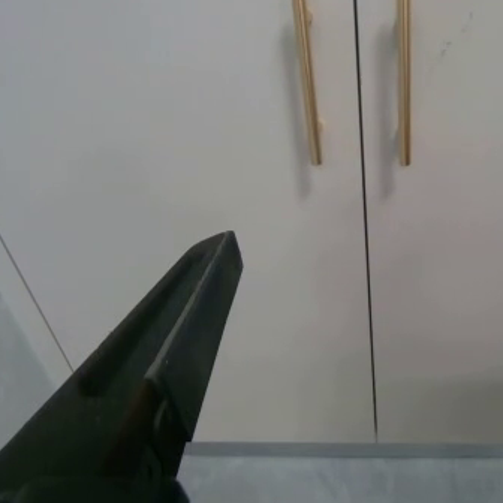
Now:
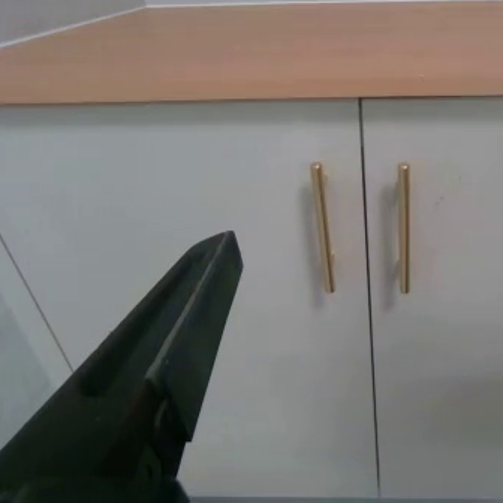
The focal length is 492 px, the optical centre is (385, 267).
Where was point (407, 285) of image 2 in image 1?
[408, 157]
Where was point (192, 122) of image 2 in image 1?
out of view
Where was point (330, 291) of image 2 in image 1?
[316, 163]
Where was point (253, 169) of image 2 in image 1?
[225, 2]
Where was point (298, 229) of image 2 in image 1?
[280, 87]
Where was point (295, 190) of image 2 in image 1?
[275, 32]
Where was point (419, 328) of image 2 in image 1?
[422, 224]
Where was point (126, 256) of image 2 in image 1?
[81, 125]
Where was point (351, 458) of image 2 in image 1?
[345, 396]
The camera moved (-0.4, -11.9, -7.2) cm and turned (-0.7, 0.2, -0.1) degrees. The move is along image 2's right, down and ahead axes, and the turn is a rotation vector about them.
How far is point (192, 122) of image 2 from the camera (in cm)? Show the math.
Same point in image 1: out of view, so can't triangulate
Estimated depth ≈ 41.1 cm
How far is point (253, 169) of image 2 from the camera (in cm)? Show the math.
Same point in image 1: (225, 2)
Lens distortion: small
With the camera's turn undone = (225, 2) rotated by (0.7, -0.2, 0.1) degrees = (222, -6)
Disparity in y = -6 − 169 = -175 px
Pixels from centre = -6 − 267 = -273 px
Depth = (focal length × move down − pixels from centre × move ahead) ÷ disparity = (492 × (-11.9) − (-273) × (-7.2)) ÷ (-175) = (-5854.8 − 1965.6) ÷ (-175) = -7820.4 ÷ (-175) = 44.7 cm
